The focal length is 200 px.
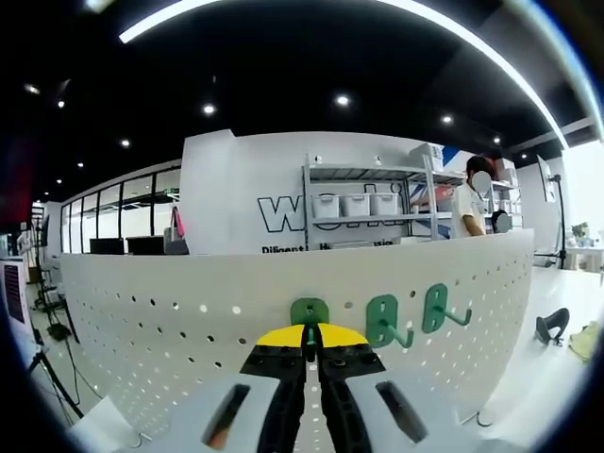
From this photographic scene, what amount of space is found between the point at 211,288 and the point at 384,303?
0.121 m

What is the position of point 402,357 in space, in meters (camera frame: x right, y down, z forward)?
(0.081, 0.107, 0.130)

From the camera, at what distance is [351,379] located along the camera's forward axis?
5.3 centimetres

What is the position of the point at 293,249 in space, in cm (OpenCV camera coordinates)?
(-16.9, 23.5, 255.6)

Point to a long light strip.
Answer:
(472, 38)

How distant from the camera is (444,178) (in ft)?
7.396

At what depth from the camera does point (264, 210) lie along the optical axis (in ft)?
8.224

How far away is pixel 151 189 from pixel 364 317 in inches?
161.74

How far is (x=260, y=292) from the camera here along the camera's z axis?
124 millimetres

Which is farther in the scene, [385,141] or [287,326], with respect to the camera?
[385,141]

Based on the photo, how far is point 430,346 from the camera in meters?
0.132

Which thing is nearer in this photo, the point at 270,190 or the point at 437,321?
the point at 437,321

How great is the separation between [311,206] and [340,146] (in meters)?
1.180

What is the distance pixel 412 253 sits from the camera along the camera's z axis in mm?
130

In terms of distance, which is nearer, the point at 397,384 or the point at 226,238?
the point at 397,384

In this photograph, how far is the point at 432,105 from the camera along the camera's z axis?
79.07 inches

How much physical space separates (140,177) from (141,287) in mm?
4259

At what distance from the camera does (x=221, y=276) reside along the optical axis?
122 mm
